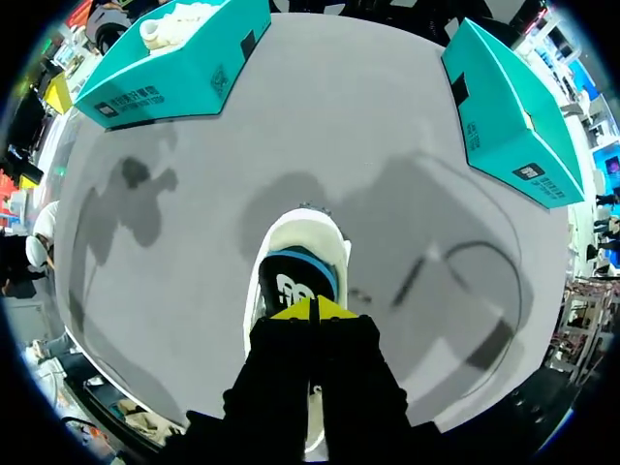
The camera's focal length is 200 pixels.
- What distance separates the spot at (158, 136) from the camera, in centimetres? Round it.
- Somewhere near 25 centimetres.
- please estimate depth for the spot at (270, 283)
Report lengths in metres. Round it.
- Close to 0.14 metres.
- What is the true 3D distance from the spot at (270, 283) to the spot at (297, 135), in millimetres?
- 197 millimetres
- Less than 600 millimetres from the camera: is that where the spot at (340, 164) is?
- yep
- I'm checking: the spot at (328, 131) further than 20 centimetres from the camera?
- yep
